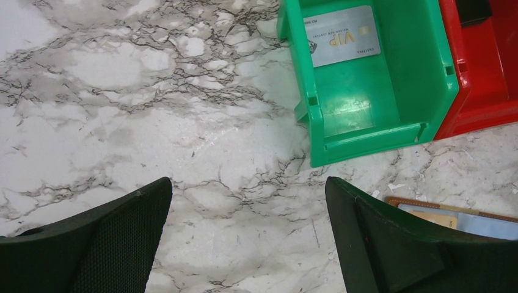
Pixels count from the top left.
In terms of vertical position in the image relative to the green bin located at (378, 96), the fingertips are further down.
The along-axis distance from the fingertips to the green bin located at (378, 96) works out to 14.2 cm.
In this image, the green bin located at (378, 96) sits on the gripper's right.
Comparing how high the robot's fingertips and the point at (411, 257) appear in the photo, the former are higher.
